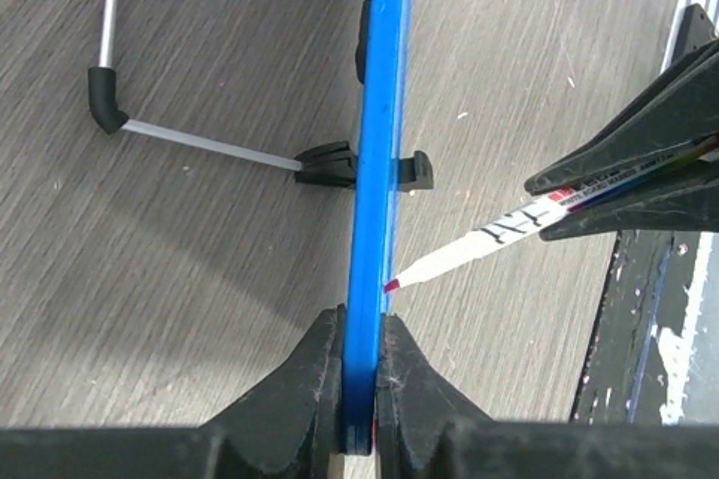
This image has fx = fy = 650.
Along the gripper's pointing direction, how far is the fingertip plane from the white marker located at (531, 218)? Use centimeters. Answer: 7.3
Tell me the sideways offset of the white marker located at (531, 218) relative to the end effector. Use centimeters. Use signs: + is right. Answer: 6.1
